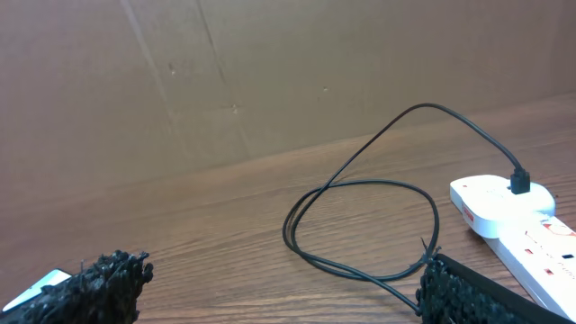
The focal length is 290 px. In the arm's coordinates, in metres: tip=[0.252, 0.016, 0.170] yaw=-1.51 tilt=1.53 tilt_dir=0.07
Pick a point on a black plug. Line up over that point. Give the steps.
Black plug: pixel (520, 176)
Where the gripper would land: below the picture
Offset right in the picture ≈ 0.191 m
Offset up in the picture ≈ 0.161 m
Picture right, in the arm's axes = (cos(yaw), sin(yaw)) = (cos(-1.51), sin(-1.51)) = (0.061, -0.998)
Picture up, in the arm's axes = (-sin(yaw), cos(yaw)) = (0.998, 0.061)
Move = offset right × picture right + offset up × picture up = 0.191 × (0.061, -0.998) + 0.161 × (0.998, 0.061) = (0.172, -0.181) m
New position = tip + move = (0.252, 0.016) + (0.172, -0.181) = (0.424, -0.165) m
Distance to move = √(0.172² + (-0.181)²) = 0.250 m
Lined up before moving (within 0.02 m)? 0.250 ≥ 0.02, so no
